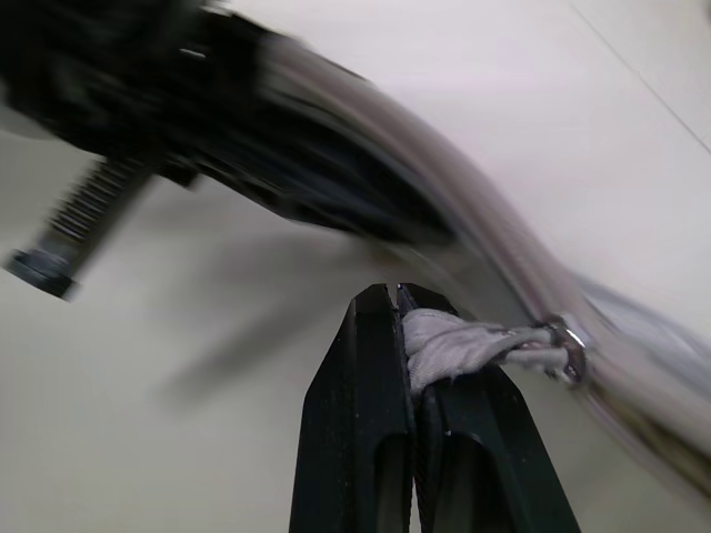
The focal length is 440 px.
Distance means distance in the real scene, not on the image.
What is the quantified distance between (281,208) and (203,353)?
0.063 meters

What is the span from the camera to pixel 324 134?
95mm

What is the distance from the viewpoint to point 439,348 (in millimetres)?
66

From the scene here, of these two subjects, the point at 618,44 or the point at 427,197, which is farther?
the point at 618,44

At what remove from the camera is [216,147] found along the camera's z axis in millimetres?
99

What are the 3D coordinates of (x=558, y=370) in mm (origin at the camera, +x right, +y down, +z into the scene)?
(33, 17, 70)

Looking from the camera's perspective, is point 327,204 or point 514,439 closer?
point 514,439

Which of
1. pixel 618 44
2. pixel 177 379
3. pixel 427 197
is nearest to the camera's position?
pixel 427 197

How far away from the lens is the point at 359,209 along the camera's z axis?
0.096 meters

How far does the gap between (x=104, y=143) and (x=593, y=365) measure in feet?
0.364

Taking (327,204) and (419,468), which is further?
(327,204)

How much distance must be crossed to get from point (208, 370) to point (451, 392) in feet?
0.333

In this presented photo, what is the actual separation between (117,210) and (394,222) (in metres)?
0.069

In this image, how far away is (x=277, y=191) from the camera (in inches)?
4.02

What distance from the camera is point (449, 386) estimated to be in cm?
6.2

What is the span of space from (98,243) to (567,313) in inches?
4.18

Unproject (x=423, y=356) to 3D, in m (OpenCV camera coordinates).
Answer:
(0.011, 0.014, 0.065)

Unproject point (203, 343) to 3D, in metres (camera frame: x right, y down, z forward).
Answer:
(-0.049, 0.026, 0.145)

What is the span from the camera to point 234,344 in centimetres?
14.6

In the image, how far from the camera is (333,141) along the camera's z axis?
95 mm

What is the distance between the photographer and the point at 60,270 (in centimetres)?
10.6

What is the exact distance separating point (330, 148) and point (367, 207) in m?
0.015

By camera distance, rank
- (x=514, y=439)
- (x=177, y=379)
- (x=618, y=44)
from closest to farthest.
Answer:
(x=514, y=439) → (x=177, y=379) → (x=618, y=44)
